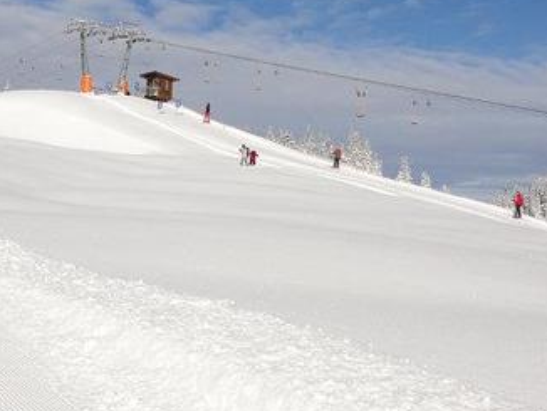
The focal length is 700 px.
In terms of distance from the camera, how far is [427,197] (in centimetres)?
3392

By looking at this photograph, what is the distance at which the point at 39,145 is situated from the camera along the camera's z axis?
34.5 metres

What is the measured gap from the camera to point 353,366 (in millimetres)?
7281

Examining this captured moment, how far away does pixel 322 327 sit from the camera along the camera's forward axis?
8.97m

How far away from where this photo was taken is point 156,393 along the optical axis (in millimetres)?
7130

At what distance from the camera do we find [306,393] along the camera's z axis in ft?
21.3

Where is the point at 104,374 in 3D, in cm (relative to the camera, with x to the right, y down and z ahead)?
(-183, 181, 761)

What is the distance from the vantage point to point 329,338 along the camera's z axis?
8406mm

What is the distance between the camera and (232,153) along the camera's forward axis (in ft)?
137

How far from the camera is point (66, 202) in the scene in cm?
2115
